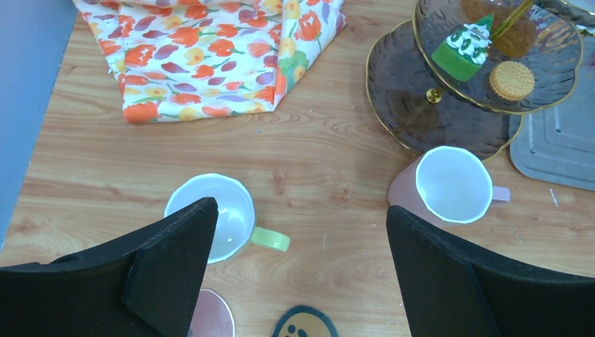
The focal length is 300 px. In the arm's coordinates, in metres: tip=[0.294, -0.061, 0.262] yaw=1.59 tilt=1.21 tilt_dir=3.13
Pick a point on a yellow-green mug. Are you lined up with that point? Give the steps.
Yellow-green mug: at (217, 185)
Where the gripper would land if lowered straight down: (288, 242)
Gap right in the picture ~ -0.073 m
Gap up in the picture ~ 0.051 m
Picture right, in the arm's axes = (cos(yaw), sin(yaw)) = (cos(1.59), sin(1.59)) = (-0.019, 1.000)
Picture up, in the arm's axes = (-sin(yaw), cos(yaw)) = (-1.000, -0.019)
Move = gap right * picture right + gap up * picture up = -0.073 * (-0.019, 1.000) + 0.051 * (-1.000, -0.019) = (-0.050, -0.074) m
Goal = tip + move = (0.294, -0.061) + (-0.050, -0.074) = (0.244, -0.135) m
Length of the move = sqrt((-0.050)**2 + (-0.074)**2) = 0.089 m
Lined up (within 0.02 m)? 0.089 >= 0.02, so no
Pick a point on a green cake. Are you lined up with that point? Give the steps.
Green cake: at (459, 56)
Where the gripper would land if lowered straight down: (288, 242)
Gap right in the picture ~ 0.167 m
Gap up in the picture ~ 0.187 m
Picture right, in the arm's axes = (cos(yaw), sin(yaw)) = (cos(1.59), sin(1.59)) = (-0.019, 1.000)
Picture up, in the arm's axes = (-sin(yaw), cos(yaw)) = (-1.000, -0.019)
Move = gap right * picture right + gap up * picture up = 0.167 * (-0.019, 1.000) + 0.187 * (-1.000, -0.019) = (-0.190, 0.163) m
Goal = tip + move = (0.294, -0.061) + (-0.190, 0.163) = (0.104, 0.102) m
Length of the move = sqrt((-0.190)**2 + 0.163**2) = 0.250 m
Lined up (within 0.02 m)? 0.250 >= 0.02, so no
